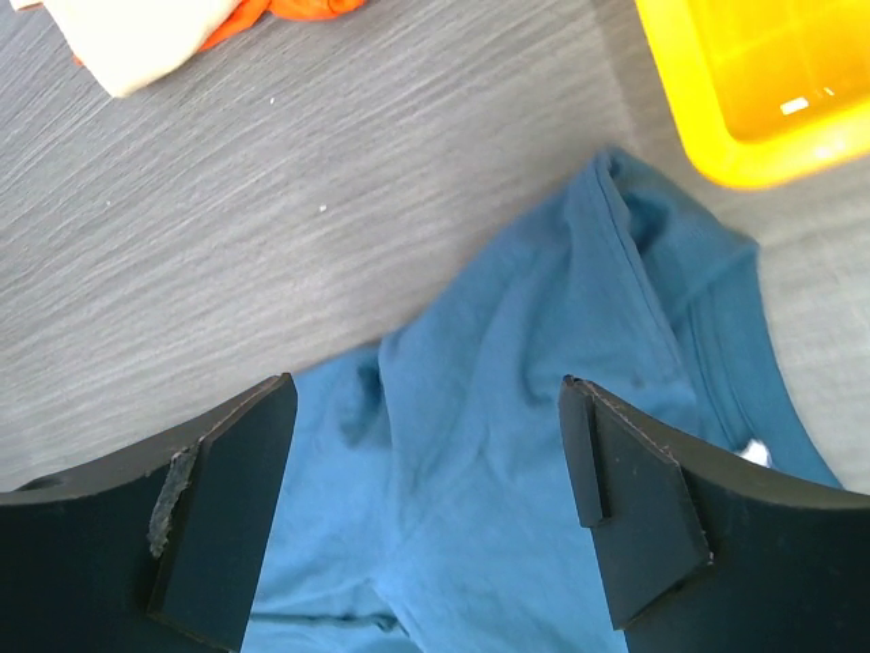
Is the yellow bin seen at 766,78 more or less of a hazard to an arm working on the left side of the view than to one on the right?
less
Suppose a robot must pull the yellow bin seen at 766,78, not push it, so it lines up with the image centre. Which side of the yellow bin seen at 766,78 should the gripper hold, right or left?
left
